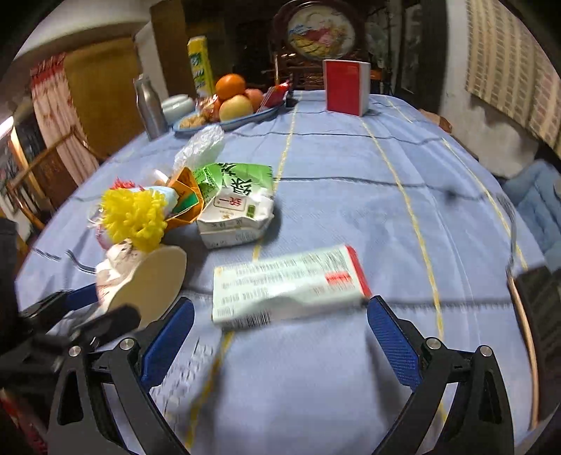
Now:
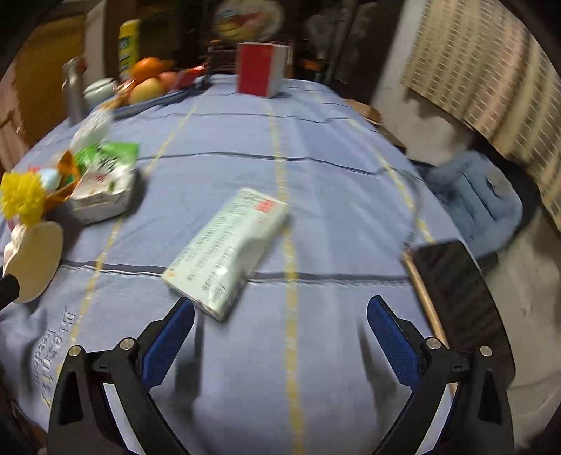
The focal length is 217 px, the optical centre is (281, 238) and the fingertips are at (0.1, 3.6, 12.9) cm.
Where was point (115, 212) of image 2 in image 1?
[252, 238]
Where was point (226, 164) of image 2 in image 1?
[354, 190]
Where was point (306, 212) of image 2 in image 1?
[437, 243]
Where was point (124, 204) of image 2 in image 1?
[264, 231]
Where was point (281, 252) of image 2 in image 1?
[427, 281]
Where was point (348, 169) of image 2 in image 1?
[456, 196]
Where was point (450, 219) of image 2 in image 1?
[535, 242]
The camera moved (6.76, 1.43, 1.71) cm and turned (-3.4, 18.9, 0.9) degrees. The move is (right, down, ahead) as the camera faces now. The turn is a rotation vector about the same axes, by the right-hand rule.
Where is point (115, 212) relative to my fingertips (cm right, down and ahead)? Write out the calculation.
In image 1: (252, 238)
Lens distortion: too large to triangulate
Estimated depth ≈ 15.7 cm
Right of the camera ≈ -15.6 cm
Down from the camera ≈ -2.5 cm
Offset = (right, down, depth) - fingertips = (-15.6, -2.5, 15.7) - (0.1, 3.6, 12.9) = (-15.7, -6.1, 2.8) cm
Would the fingertips close on that exact spot? no
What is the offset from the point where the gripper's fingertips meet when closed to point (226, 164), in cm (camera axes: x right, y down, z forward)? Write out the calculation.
In image 1: (354, 190)
Lens distortion: too large to triangulate
Estimated depth ≈ 23.3 cm
Right of the camera ≈ -6.4 cm
Down from the camera ≈ -8.6 cm
Offset = (right, down, depth) - fingertips = (-6.4, -8.6, 23.3) - (0.1, 3.6, 12.9) = (-6.5, -12.2, 10.4) cm
Would the fingertips close on that exact spot? no
